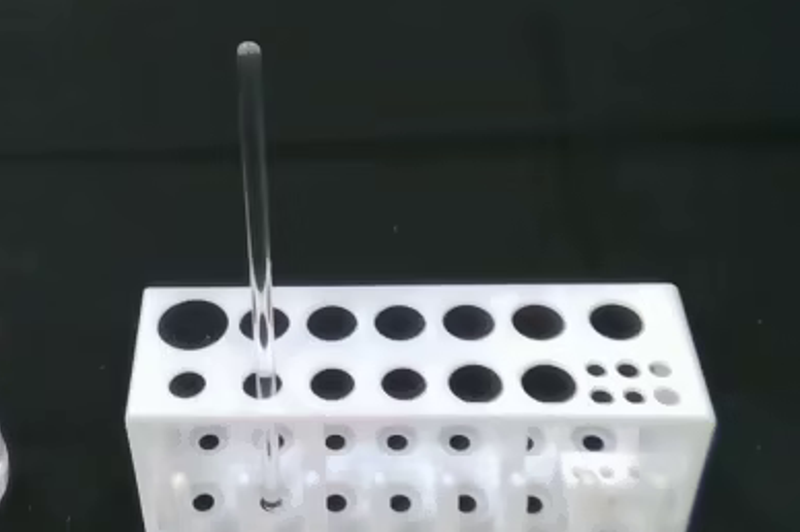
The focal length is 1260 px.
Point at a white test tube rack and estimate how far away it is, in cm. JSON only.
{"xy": [415, 446], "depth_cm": 50.2}
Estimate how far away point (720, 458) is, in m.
0.572
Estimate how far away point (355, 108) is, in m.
0.775
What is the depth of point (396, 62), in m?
0.807
